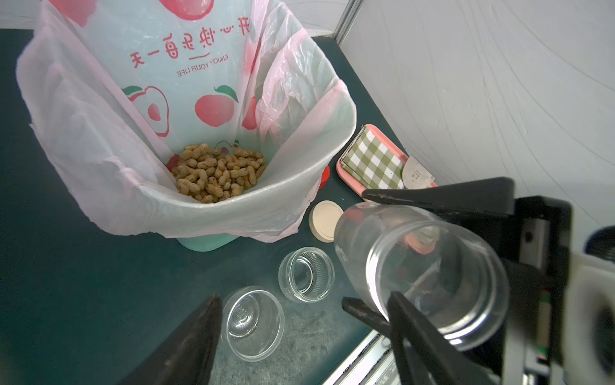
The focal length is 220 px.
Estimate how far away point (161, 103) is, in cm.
25.8
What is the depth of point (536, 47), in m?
0.43
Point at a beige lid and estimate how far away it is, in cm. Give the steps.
Pixel: (325, 214)
Opposite edges: (317, 238), (330, 200)
Size in pixels = √((330 − 317)² + (238 − 200)²) = 40 px
True size ≈ 8.1 cm
Depth = focal length × true size / size in pixels = 220 × 8.1 / 40 = 44.5 cm
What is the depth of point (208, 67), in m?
0.27
